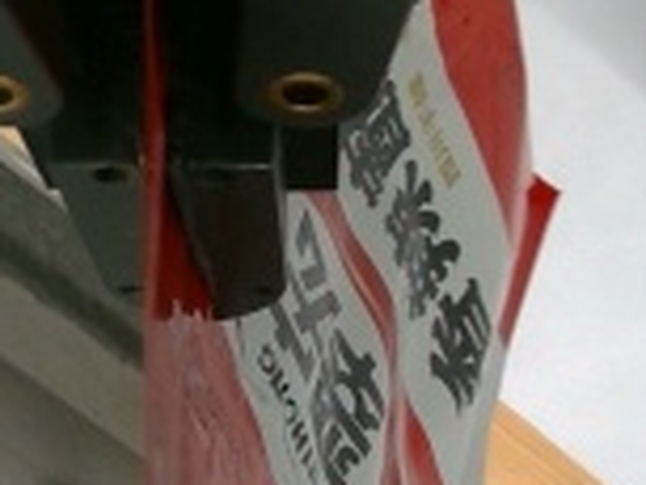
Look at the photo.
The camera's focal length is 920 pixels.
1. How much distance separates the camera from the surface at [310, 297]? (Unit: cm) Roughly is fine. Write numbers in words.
Fourteen centimetres
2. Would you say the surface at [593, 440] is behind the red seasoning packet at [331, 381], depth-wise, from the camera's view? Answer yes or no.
Yes
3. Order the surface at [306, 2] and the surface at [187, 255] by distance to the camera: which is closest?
The surface at [306, 2]
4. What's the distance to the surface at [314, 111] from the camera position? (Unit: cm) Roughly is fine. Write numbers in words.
Eight centimetres
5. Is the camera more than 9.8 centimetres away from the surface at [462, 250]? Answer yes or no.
Yes
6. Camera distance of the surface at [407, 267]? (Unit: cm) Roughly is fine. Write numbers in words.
Seventeen centimetres
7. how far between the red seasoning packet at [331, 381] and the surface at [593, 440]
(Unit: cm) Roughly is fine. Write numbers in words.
Thirty-five centimetres
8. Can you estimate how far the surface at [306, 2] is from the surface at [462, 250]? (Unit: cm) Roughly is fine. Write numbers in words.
Thirteen centimetres
